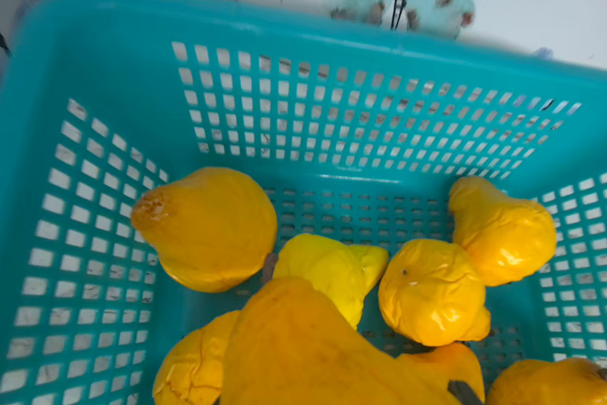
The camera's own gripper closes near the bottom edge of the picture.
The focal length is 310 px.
Prompt: What distance along the pointing axis separates the jaws from the teal basket @ <153, 86>?
Response: The axial distance from the jaws to the teal basket @ <153, 86> is 4.7in.

Prompt: Is the teal basket @ <153, 86> leftward or rightward of the gripper?
Response: With respect to the fingers, the teal basket @ <153, 86> is located on the left.

